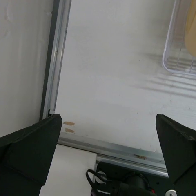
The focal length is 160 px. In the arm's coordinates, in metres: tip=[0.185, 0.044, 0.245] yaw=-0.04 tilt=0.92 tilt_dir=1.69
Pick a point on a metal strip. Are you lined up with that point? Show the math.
Metal strip: pixel (55, 61)
Going straight down, the gripper lands at: (131, 107)
Gap right in the image ~ -0.201 m
Gap up in the image ~ 0.124 m
Image right, in the arm's axes = (cos(yaw), sin(yaw)) = (cos(-0.04), sin(-0.04)) = (0.999, -0.040)
Image up, in the arm's axes = (-sin(yaw), cos(yaw)) = (0.040, 0.999)
Move = gap right * image right + gap up * image up = -0.201 * (0.999, -0.040) + 0.124 * (0.040, 0.999) = (-0.196, 0.132) m
New position = tip + move = (0.185, 0.044) + (-0.196, 0.132) = (-0.011, 0.176) m
Length of the move = sqrt((-0.196)**2 + 0.132**2) = 0.236 m
Lined up (within 0.02 m)? 0.236 >= 0.02, so no
